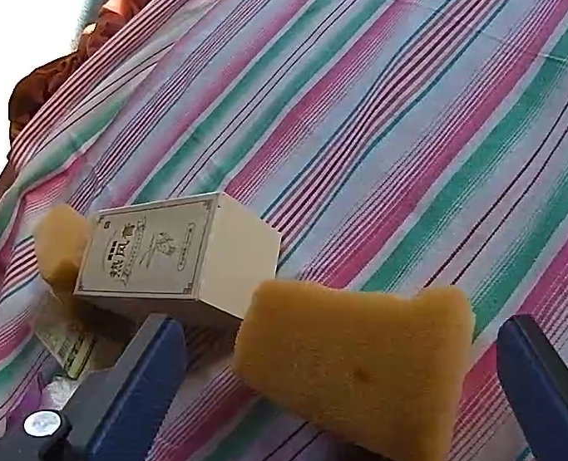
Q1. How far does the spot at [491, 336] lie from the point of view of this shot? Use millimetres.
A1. approx. 180 mm

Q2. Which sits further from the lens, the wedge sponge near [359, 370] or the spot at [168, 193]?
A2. the spot at [168, 193]

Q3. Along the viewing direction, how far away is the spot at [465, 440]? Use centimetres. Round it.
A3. approx. 17 cm

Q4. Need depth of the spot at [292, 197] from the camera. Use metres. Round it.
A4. approx. 0.27 m

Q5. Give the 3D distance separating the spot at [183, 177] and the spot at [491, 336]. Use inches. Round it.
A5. approx. 9 in

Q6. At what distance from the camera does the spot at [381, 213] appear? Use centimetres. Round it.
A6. approx. 23 cm

